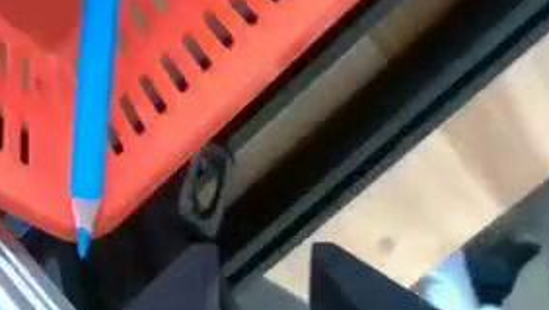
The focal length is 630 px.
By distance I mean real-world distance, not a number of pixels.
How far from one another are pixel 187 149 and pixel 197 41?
0.088ft

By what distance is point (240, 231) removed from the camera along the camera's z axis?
0.755 ft

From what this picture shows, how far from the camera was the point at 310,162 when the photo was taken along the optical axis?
229mm

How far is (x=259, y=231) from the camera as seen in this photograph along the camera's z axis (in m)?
0.226

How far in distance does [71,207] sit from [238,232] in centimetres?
9.3

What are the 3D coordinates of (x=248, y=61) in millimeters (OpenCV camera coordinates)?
(-6, -21, 140)

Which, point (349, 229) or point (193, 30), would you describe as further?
point (349, 229)

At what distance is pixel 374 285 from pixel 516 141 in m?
0.221

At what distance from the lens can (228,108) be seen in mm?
141

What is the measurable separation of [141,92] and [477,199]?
0.659 feet

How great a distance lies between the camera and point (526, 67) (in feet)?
0.849

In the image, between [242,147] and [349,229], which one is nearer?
[242,147]

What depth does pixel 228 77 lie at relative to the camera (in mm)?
142

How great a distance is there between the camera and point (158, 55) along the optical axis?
15.5 cm

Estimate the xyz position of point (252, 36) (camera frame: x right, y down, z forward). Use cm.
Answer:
(-0.5, -2.7, 14.2)

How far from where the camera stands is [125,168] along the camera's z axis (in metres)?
0.147

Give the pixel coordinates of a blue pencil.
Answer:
(98, 14)

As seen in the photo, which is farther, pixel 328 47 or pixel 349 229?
pixel 349 229
